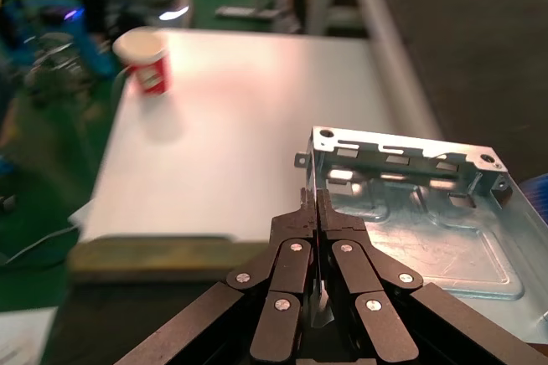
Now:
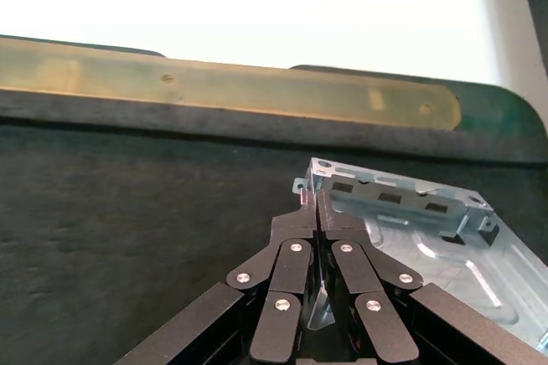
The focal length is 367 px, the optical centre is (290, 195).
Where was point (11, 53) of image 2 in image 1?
[160, 240]
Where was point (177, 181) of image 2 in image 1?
hidden
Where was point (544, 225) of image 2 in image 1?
hidden
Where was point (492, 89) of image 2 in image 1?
hidden
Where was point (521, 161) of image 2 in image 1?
hidden
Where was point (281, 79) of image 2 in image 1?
hidden
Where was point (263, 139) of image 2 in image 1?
hidden
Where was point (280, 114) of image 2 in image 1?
hidden
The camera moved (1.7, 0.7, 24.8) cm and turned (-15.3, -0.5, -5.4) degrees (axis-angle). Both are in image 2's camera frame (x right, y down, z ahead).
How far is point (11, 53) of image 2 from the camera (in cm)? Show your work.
In image 1: (160, 240)
Lens distortion: small
Without the rotation = (160, 240) rotated by (15.3, 0.5, 5.4) degrees = (164, 129)
Shift in x = 164 - 11 = 153 px
Pixels from centre = 164 - 290 = -126 px
Depth = (focal length * move right - pixels from centre * move ahead) / shift = (367 * 1.7 - (-126) * 24.8) / 153 = (623.9 - (-3124.8)) / 153 = 3748.7 / 153 = 24.5 cm
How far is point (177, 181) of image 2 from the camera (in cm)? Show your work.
In image 1: hidden, so can't triangulate
Depth by eye ~ 23.1 cm
